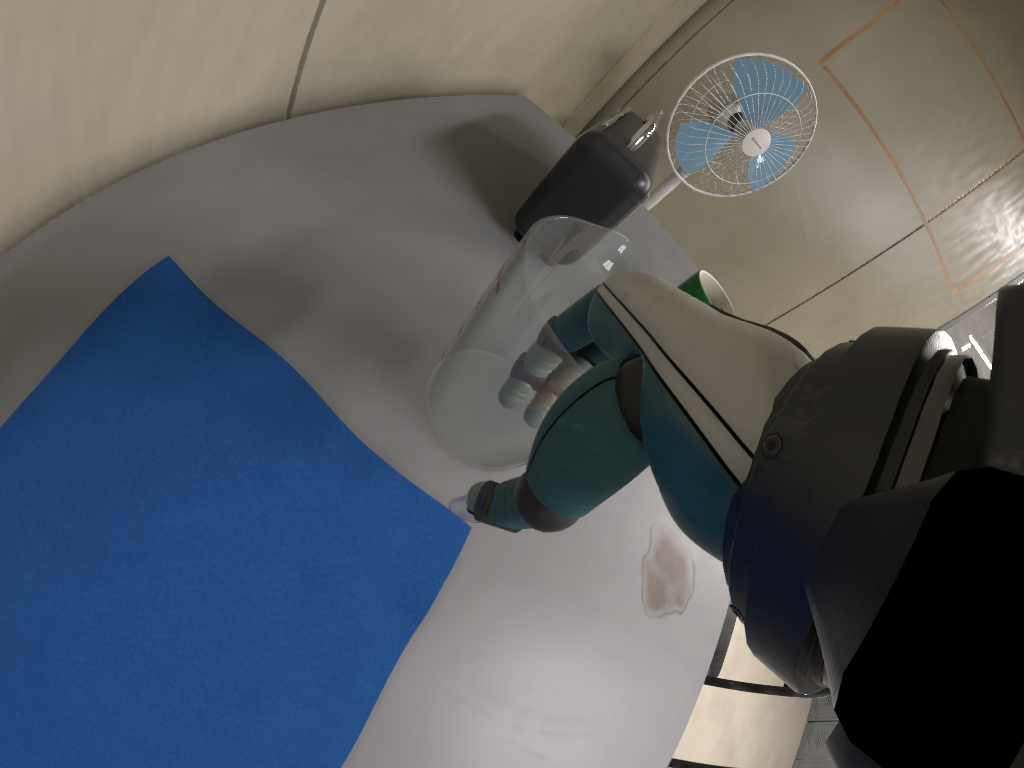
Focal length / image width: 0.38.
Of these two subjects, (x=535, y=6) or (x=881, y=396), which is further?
(x=535, y=6)

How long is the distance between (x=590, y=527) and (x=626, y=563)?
0.053m

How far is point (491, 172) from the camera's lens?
1.468ft

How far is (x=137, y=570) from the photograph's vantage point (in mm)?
127

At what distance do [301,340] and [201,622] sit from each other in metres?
0.193

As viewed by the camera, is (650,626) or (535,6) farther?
(535,6)

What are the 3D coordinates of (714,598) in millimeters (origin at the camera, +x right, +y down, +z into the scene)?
(228, 242, 354)

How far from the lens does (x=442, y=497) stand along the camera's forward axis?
252 mm

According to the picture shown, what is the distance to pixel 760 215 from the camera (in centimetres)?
101.4

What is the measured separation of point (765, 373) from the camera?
2.26 inches

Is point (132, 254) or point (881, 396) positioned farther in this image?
point (132, 254)

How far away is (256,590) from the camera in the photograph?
0.165 m

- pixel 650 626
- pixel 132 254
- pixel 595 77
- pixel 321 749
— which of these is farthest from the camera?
pixel 595 77

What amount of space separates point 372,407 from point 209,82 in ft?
1.104

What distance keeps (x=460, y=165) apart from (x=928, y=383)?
0.486m

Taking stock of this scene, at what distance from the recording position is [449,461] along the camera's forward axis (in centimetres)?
26.6

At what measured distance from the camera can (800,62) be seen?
2.093ft

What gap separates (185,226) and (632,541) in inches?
18.34

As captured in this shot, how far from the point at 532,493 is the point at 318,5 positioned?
1.448 ft

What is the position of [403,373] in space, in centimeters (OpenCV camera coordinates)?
(-7.8, -0.8, 27.5)

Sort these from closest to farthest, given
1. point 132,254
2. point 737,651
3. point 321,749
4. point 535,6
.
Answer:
point 321,749 < point 132,254 < point 535,6 < point 737,651

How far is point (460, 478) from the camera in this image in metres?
0.265

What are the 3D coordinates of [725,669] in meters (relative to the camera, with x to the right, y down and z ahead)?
(0.982, 1.313, 1.272)
